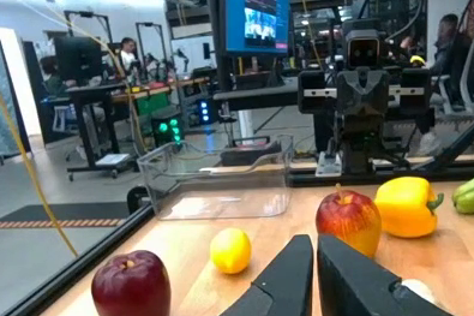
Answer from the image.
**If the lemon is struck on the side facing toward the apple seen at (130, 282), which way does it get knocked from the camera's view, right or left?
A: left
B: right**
B

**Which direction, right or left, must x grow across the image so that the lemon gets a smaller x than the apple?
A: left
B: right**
A

